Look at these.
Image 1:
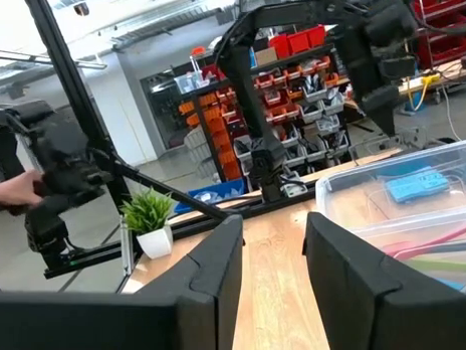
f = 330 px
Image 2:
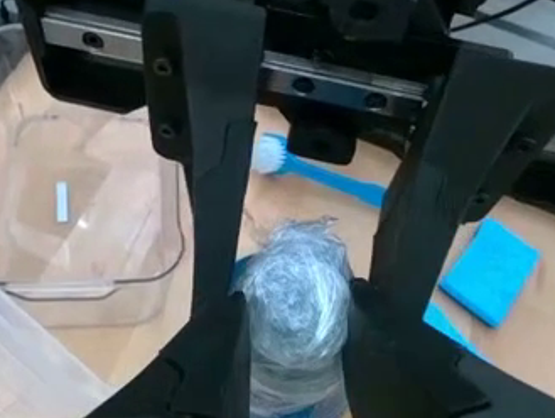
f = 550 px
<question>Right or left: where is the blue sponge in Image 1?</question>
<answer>right</answer>
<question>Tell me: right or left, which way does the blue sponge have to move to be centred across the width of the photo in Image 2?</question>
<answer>left</answer>
